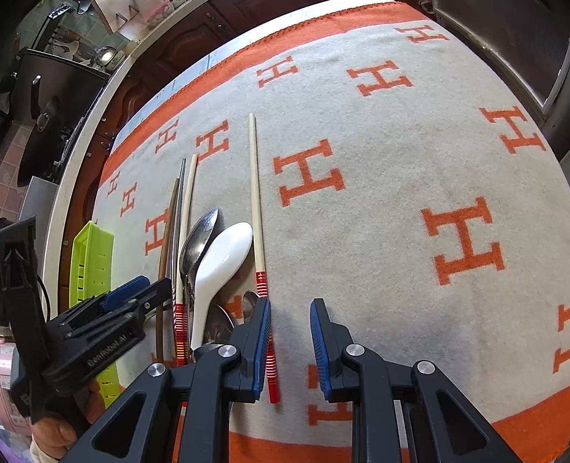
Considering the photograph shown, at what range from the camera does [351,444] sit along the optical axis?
95mm

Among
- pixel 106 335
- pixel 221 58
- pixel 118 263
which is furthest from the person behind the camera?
pixel 221 58

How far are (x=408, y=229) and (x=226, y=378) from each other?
11.8 cm

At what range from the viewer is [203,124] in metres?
0.242

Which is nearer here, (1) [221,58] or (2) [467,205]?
(2) [467,205]

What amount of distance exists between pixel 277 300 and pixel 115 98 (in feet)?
2.610

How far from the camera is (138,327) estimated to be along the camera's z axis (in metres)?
0.119

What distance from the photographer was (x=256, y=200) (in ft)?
0.565

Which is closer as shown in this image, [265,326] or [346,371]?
[346,371]

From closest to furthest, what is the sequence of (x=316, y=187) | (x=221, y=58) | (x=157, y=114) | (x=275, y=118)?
(x=316, y=187) < (x=275, y=118) < (x=221, y=58) < (x=157, y=114)

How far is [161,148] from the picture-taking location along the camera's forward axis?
0.276 m

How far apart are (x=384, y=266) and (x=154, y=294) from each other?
17.3cm

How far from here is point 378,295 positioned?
0.392 ft

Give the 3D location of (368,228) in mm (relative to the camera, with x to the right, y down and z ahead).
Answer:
(49, -2, 133)

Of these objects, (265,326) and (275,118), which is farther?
(275,118)

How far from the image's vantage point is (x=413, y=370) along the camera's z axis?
2.46 inches

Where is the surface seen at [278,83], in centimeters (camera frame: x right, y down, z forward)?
(-0.7, -15.2, 20.5)

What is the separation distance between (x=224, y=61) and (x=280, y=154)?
0.795ft

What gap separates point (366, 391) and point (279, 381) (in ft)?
0.305

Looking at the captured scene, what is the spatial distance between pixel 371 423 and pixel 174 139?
0.328 meters

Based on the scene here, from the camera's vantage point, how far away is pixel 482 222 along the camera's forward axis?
0.330ft

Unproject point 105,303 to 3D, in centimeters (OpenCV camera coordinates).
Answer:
(-16.6, 6.2, 16.1)

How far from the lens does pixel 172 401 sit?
0.191 ft
